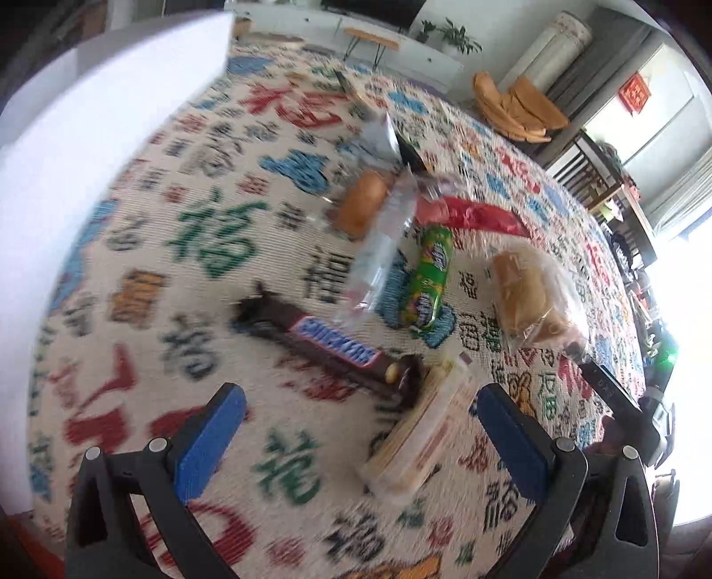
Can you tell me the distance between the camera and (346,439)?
0.133 metres

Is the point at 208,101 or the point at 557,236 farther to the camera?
the point at 557,236

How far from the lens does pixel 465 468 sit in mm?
148

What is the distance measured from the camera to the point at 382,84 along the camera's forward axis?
1.124 ft

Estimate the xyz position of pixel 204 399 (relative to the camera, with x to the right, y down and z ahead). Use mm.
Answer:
(-77, 46, 114)

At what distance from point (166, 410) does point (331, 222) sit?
0.511ft

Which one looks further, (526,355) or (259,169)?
(526,355)

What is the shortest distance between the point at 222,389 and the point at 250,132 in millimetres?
216

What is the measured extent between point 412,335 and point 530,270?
0.108 meters

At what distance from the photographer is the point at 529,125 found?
1341mm

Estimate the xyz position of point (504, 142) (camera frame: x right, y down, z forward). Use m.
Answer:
(0.307, -0.348, 0.447)

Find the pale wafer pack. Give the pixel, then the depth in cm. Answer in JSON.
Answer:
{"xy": [418, 441], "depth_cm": 12.8}

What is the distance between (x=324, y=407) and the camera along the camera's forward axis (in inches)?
5.34

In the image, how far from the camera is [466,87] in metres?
1.826

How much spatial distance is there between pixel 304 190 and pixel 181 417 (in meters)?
0.169

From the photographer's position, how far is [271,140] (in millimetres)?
198

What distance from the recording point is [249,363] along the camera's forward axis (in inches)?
5.13

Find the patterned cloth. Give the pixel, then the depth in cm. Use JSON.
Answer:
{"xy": [187, 276], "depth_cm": 13.3}
